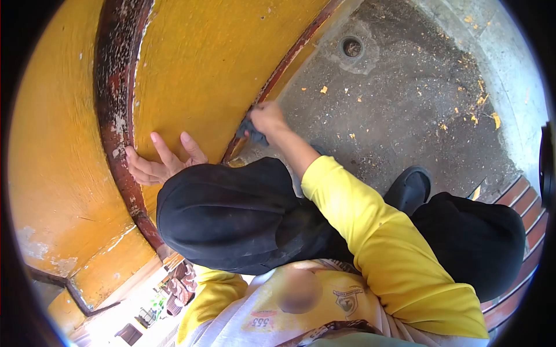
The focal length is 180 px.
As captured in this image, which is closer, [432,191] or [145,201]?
[145,201]

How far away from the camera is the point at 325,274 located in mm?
233

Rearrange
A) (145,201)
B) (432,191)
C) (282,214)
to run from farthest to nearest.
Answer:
(432,191), (145,201), (282,214)

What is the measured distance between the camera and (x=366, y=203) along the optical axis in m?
0.243

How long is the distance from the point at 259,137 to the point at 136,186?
0.276 metres

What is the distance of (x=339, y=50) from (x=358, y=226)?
392mm

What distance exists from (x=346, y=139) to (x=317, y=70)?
19.2 cm

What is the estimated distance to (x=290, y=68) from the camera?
0.351 m

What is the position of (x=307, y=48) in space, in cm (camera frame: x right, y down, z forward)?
(5.5, -25.2, 31.5)

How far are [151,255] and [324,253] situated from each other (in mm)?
376

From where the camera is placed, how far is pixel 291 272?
0.250 m

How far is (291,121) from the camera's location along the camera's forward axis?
0.489 m

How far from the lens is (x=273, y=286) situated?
221 millimetres

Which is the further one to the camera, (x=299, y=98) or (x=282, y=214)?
(x=299, y=98)

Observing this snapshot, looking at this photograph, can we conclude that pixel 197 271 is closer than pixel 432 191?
Yes

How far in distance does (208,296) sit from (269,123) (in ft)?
1.145

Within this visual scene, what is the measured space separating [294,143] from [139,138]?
0.254 metres

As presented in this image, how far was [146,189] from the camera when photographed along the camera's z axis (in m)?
0.268

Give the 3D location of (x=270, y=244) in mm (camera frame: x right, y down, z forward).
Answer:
(-12, 86, 186)

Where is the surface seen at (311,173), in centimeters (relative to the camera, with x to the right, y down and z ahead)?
(5.1, 1.0, 29.7)

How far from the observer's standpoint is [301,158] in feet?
1.021

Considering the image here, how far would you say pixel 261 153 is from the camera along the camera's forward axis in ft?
1.950

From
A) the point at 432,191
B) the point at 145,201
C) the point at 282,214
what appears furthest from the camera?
the point at 432,191
